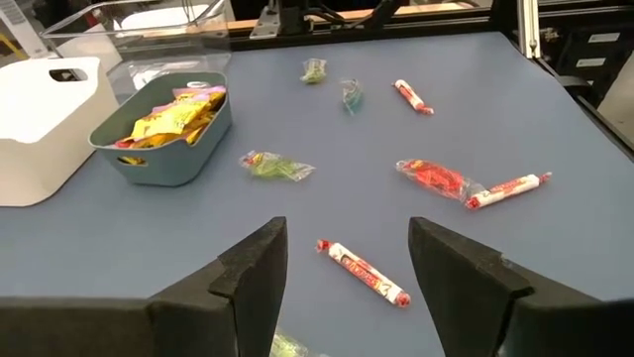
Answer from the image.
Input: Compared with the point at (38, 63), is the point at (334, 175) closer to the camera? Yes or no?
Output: yes
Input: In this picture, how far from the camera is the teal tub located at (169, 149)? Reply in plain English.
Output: The depth is 0.300 meters.
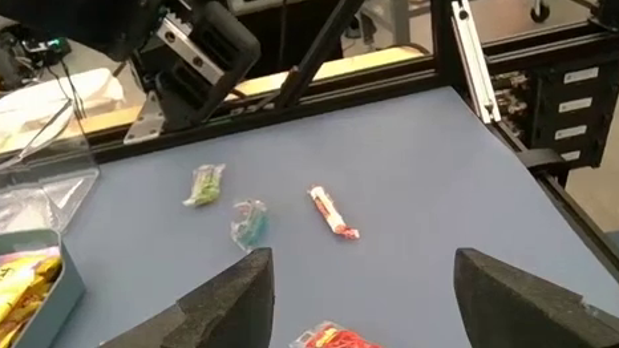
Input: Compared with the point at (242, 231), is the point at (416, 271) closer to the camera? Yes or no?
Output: yes
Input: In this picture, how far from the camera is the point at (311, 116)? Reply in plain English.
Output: The depth is 0.577 meters.
